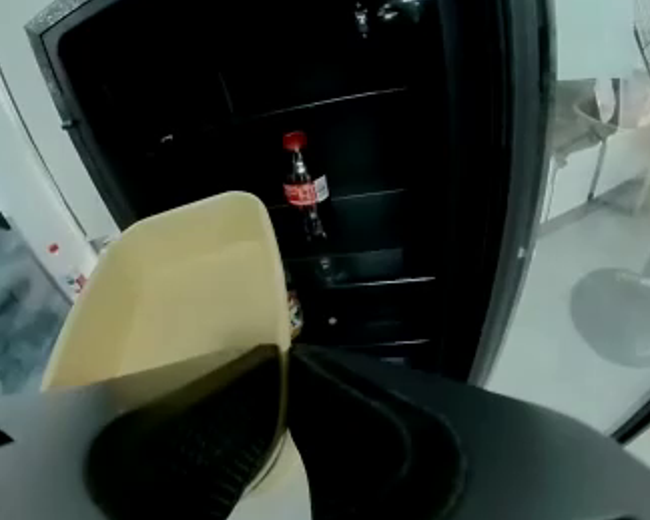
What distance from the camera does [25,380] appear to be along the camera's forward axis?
2.055 ft

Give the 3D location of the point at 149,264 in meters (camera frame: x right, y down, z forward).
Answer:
(-0.119, 0.006, 0.188)

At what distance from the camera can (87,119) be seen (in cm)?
22.0

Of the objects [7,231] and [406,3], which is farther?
[7,231]

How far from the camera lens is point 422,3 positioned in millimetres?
175

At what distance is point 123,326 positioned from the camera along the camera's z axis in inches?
6.38

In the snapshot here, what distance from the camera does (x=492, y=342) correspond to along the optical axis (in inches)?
10.77

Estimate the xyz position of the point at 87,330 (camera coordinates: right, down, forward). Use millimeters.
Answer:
(-130, 45, 141)

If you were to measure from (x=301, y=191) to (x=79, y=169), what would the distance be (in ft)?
3.200

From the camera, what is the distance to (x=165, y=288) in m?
0.186

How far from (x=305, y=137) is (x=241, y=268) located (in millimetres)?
260

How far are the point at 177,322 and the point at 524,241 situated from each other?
0.764 feet

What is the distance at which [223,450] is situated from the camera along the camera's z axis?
83mm

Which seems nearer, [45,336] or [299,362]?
[299,362]

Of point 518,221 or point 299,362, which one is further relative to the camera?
point 518,221

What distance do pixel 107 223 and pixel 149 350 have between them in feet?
3.682

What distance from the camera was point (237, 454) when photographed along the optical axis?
0.090 metres

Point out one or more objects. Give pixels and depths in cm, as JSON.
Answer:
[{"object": "container", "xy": [171, 290], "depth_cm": 18.4}, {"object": "cola bottle", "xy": [299, 187], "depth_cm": 39.2}]
